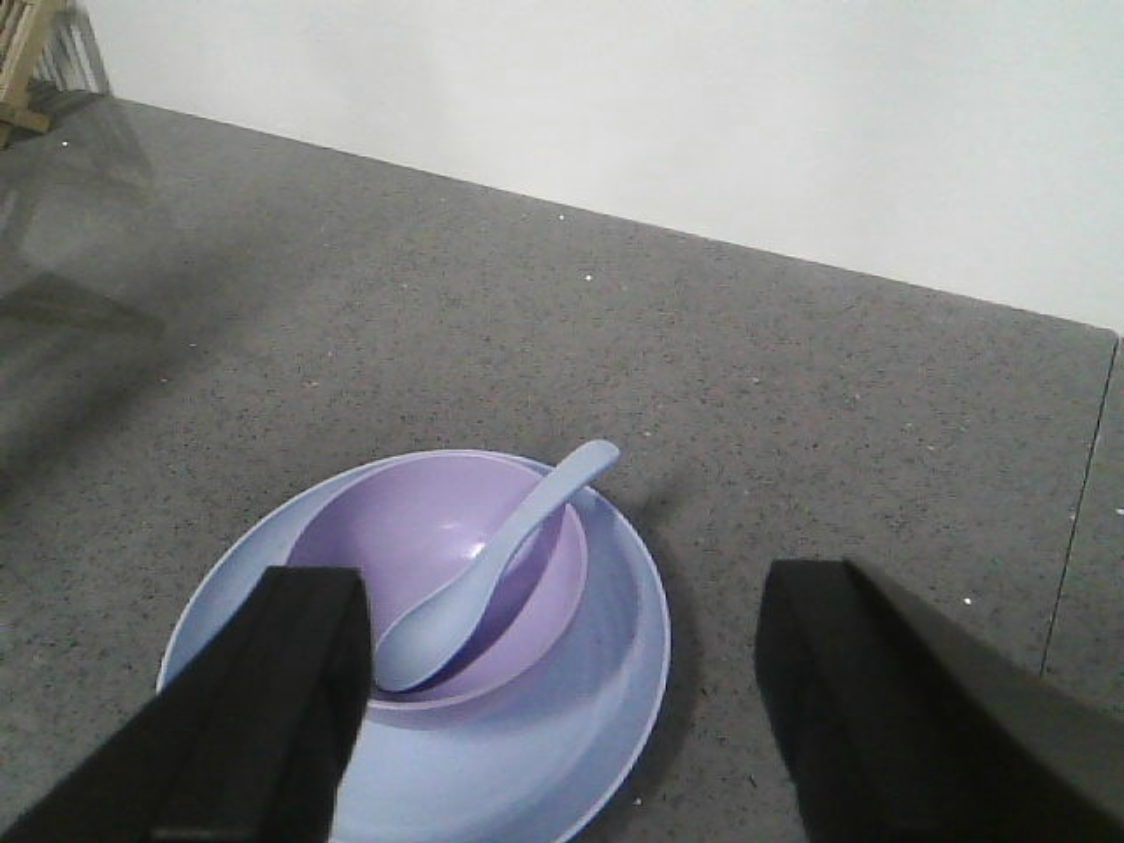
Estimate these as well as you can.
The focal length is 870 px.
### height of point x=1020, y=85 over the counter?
Roughly 14.6 centimeters.

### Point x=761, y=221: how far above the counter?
Roughly 2.3 centimeters.

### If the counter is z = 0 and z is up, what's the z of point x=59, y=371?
Roughly 0.0 centimeters.

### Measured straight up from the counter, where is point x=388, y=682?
Roughly 1.6 centimeters.

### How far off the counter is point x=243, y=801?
Roughly 28.9 centimeters.

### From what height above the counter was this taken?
Roughly 36.2 centimeters.

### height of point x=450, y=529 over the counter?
Roughly 1.6 centimeters.

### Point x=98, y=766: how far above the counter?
Roughly 28.9 centimeters.

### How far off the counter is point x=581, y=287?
Roughly 0.0 centimeters.

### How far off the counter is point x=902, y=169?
Roughly 8.4 centimeters.

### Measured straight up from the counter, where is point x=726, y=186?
Roughly 4.6 centimeters.

